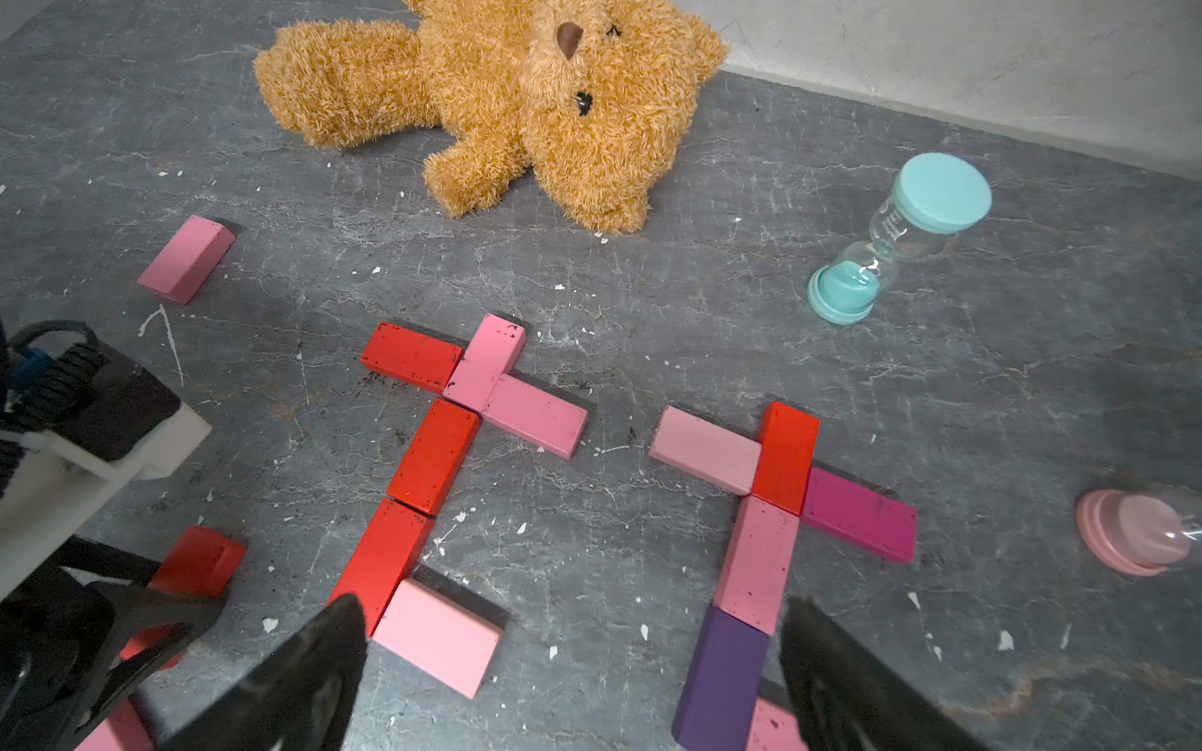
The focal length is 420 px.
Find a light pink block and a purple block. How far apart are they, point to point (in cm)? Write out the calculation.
Light pink block: pixel (432, 632), depth: about 21.7 cm
Purple block: pixel (711, 726), depth: about 20.2 cm
Gap in the image plane: about 14.3 cm
Depth gap = 21.7 - 20.2 = 1.5 cm
Straight-line distance = sqrt(gap in the image plane^2 + depth gap^2) = sqrt(14.3^2 + 1.5^2) = 14.4 cm
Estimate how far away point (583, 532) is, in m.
0.247
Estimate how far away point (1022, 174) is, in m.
0.344
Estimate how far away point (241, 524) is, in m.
0.249
